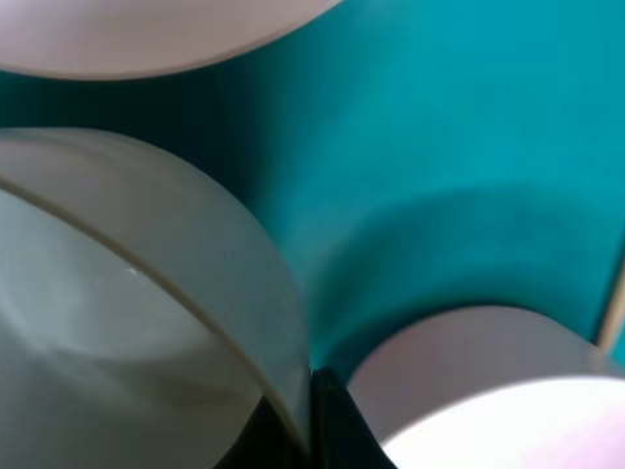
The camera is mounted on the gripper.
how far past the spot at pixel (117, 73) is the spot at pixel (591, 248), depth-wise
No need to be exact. 56 mm
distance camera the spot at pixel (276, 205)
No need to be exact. 131 mm
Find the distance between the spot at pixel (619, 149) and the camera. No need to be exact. 131 mm
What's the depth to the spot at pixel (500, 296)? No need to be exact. 155 mm
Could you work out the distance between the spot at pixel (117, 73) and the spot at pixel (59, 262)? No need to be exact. 63 mm
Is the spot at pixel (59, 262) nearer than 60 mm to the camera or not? No
